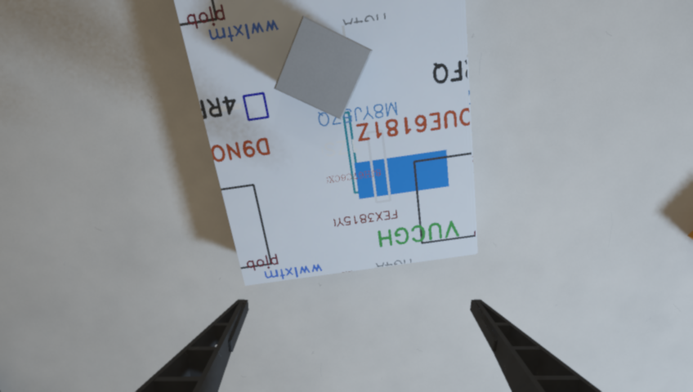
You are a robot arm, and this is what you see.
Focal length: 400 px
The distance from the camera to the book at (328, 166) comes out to 8 inches.
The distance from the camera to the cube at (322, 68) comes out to 7 inches.
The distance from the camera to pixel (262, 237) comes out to 9 inches.
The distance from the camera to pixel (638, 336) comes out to 11 inches.
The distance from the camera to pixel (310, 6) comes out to 7 inches.
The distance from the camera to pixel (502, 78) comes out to 9 inches.
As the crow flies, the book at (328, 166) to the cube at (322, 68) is 2 inches.
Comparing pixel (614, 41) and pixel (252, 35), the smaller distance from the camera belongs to pixel (252, 35).
